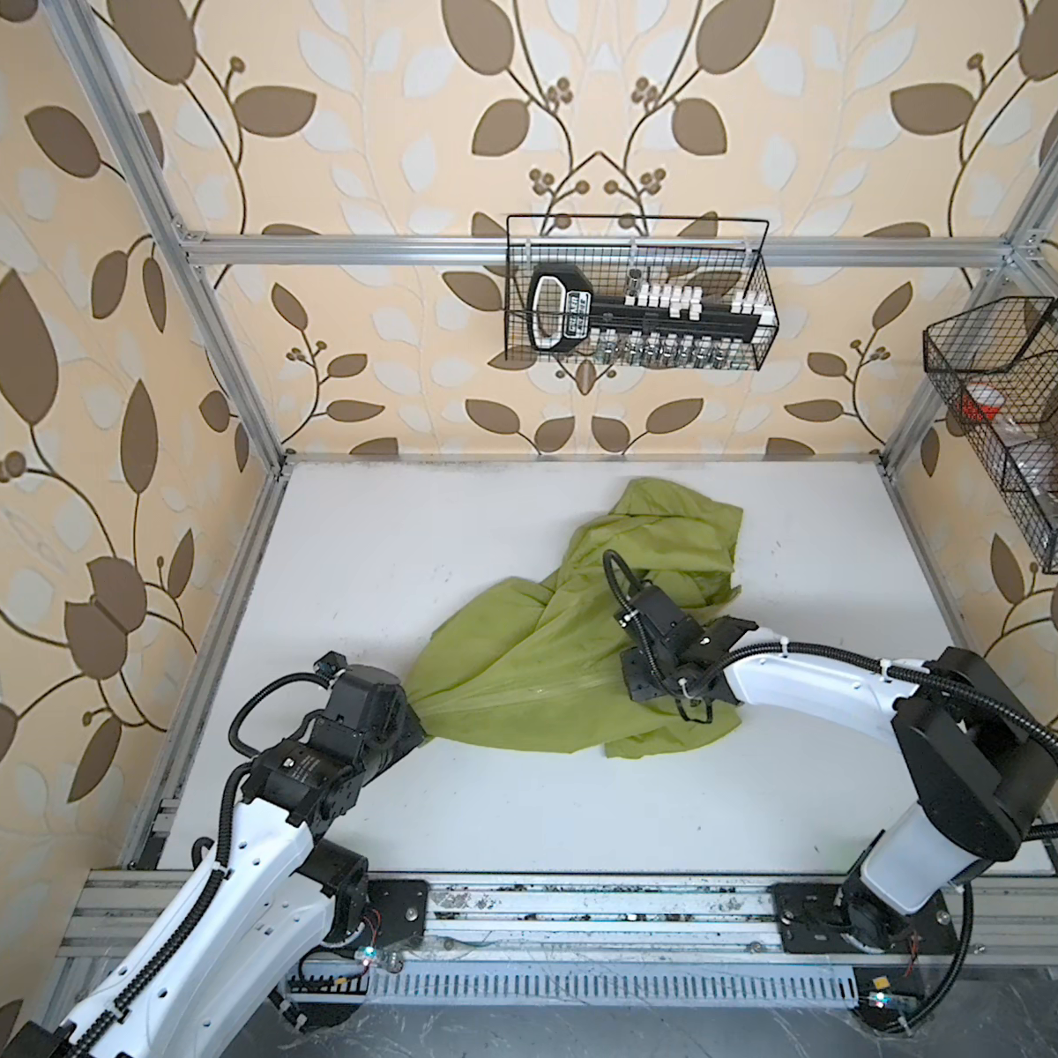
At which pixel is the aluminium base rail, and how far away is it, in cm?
(473, 920), 76.8 cm
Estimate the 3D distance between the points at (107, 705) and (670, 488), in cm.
87.7
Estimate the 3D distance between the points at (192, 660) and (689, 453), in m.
0.94
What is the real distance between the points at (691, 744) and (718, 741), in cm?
3.7
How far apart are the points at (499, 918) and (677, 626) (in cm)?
41.0
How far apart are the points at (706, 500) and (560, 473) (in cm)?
27.1
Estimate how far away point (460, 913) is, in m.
0.77
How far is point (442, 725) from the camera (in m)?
0.87
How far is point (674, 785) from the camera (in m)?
0.86
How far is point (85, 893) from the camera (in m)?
0.78
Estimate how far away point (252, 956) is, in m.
0.56
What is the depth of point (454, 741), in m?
0.87
